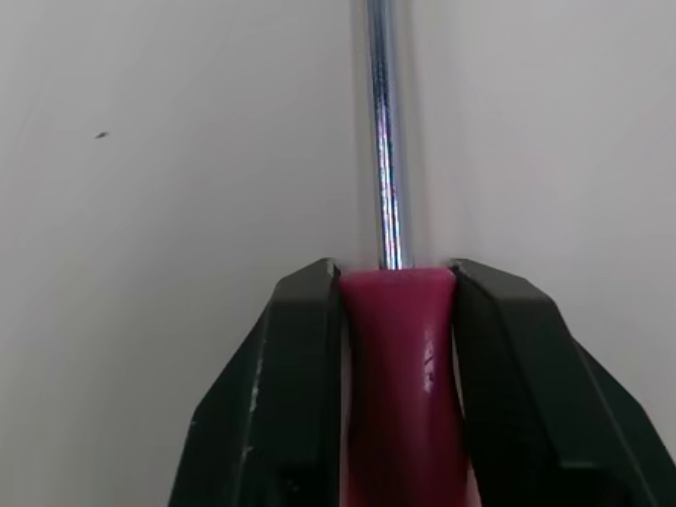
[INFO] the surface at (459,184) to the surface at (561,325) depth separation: 3 cm
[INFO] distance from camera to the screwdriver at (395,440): 9 cm
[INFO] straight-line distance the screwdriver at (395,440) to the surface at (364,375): 1 cm
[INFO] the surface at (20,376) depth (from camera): 10 cm
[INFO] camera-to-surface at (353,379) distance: 9 cm
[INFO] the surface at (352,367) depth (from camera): 9 cm
